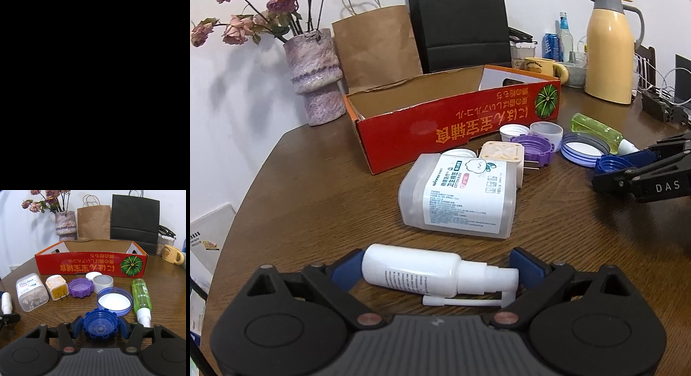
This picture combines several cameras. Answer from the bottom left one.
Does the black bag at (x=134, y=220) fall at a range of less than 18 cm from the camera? no
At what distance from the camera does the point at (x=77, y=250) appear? 50.3 cm
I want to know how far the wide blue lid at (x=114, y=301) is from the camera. 20.2 cm
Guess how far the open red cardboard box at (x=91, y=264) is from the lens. 28.4 cm
